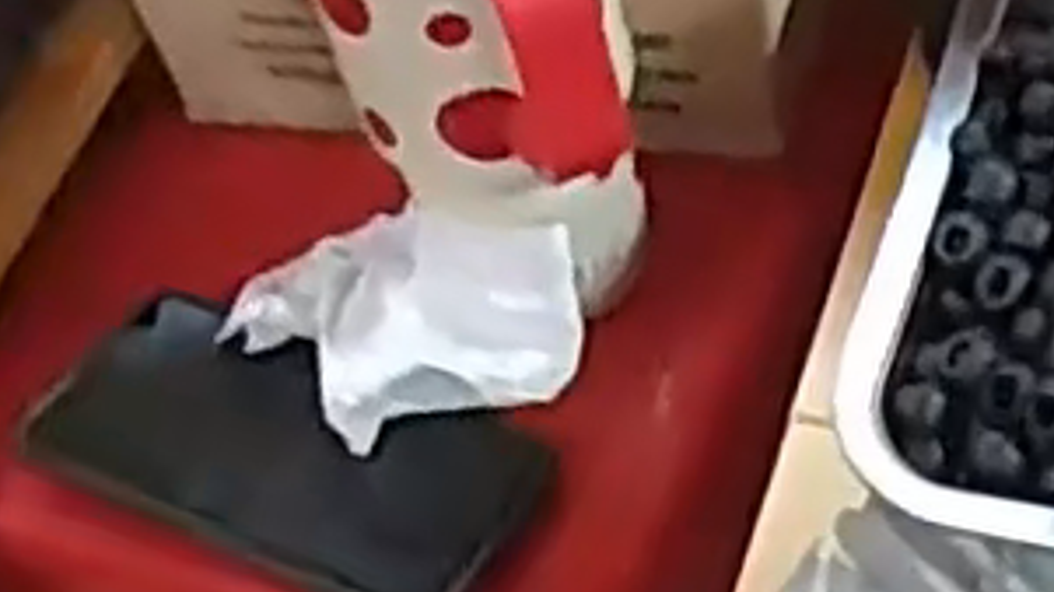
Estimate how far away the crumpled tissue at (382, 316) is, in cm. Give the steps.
Edge pixels: (222, 339), (567, 243)
Actual span ≈ 11.2 cm
Apparent span = sqrt((567 - 222)^2 + (339 - 243)^2) = 358 px
Focal length ≈ 2080 px
Distance from the camera = focal length * actual span / apparent span = 2080 * 11.2 / 358 = 65.1 cm
